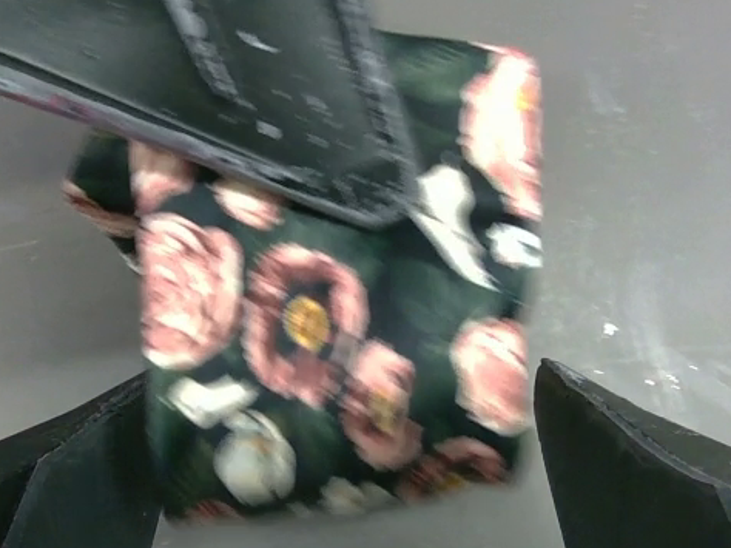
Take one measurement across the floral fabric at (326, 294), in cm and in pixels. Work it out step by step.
Actual size ≈ 6.6 cm
Edges: (145, 354), (536, 227)
Size in the image = √((536 - 145)² + (354 - 227)²) = 411 px
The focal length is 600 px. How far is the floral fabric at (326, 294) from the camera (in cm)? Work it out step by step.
Depth = focal length · actual size / size in the image = 600 · 6.6 / 411 = 9.6 cm
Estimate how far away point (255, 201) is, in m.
0.10
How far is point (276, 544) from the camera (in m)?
0.17
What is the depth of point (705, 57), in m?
0.17
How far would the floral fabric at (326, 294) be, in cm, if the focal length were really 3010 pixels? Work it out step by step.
Depth = focal length · actual size / size in the image = 3010 · 6.6 / 411 = 48.3 cm
